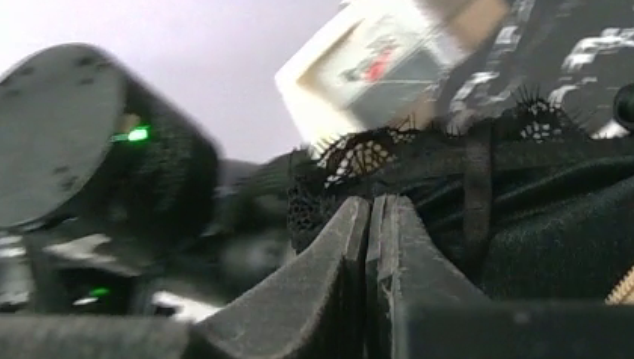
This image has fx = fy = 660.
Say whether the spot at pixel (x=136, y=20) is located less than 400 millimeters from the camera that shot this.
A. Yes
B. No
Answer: B.
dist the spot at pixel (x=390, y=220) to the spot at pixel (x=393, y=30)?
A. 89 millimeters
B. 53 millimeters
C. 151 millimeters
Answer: B.
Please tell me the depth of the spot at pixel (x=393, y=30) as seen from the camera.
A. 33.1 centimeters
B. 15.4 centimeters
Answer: B.
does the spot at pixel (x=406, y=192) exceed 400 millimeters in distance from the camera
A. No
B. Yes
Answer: A.
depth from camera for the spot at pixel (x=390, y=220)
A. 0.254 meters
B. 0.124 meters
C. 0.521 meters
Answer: B.
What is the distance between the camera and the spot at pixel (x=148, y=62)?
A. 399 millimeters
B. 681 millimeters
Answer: B.
